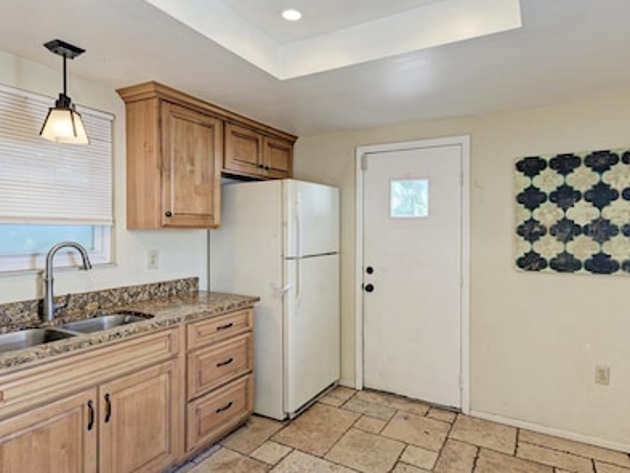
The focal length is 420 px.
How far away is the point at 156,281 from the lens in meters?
2.84

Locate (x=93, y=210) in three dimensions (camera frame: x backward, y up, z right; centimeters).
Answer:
(-246, 15, -128)

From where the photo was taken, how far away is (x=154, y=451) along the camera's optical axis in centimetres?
218

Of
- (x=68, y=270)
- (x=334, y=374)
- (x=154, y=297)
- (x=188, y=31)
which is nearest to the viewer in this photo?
(x=188, y=31)

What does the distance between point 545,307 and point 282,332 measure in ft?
5.87

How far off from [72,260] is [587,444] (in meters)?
3.31

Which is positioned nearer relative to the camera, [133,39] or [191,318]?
[133,39]

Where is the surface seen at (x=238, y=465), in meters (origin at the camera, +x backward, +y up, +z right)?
(-2.41, -1.29, -0.43)

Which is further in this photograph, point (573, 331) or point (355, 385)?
point (355, 385)

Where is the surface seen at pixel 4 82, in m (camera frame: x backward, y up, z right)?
(-2.06, 0.75, -1.51)

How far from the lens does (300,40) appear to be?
2.19m

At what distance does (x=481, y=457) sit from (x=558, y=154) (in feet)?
6.41

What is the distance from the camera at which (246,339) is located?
9.18ft

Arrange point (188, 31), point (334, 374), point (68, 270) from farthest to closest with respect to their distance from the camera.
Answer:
point (334, 374)
point (68, 270)
point (188, 31)

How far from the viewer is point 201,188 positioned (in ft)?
9.09

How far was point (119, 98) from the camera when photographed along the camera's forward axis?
2.56 m

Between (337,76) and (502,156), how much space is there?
139 cm

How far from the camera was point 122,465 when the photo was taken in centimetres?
202

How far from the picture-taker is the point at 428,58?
1.97 m

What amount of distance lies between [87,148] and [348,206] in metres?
1.92

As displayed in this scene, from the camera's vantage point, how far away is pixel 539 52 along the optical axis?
189 cm

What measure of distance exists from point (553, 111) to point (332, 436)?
2.58m
